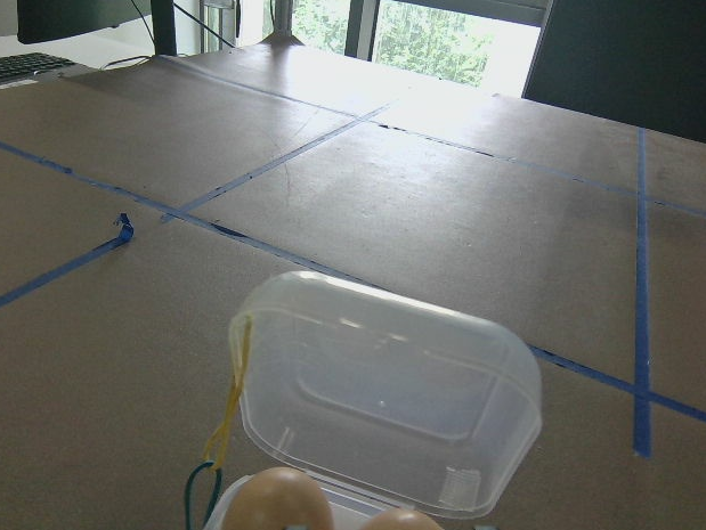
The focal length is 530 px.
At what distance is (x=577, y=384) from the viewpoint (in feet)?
1.169

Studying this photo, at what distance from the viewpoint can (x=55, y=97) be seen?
71.1 cm

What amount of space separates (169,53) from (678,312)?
948 mm

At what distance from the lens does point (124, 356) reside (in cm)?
32.4

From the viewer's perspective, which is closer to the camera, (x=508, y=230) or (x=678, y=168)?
(x=508, y=230)

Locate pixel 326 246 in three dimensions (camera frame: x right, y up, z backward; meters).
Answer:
(-0.023, 0.016, -0.468)

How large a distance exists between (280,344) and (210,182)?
15.60 inches

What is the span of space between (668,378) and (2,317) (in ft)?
1.482

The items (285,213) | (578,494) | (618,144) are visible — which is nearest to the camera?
(578,494)

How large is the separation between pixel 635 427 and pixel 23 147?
0.619 m

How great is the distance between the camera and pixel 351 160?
2.162 ft

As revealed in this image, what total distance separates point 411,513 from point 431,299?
24.3 cm

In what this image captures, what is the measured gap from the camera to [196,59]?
996 mm

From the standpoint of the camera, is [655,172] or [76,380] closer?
[76,380]

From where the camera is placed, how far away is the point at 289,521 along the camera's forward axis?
0.184 meters

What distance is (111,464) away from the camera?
26.1 centimetres

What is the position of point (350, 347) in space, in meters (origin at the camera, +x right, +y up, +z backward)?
(-0.001, -0.028, -0.181)

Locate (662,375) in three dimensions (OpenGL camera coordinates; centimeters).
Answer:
(22.1, -7.9, -37.7)

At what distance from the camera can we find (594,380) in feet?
1.188

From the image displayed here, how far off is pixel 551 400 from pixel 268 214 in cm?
29.8

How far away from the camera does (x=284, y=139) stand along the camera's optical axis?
27.01 inches

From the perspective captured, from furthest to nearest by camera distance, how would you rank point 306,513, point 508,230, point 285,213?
point 508,230
point 285,213
point 306,513

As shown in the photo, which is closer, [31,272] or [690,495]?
[690,495]
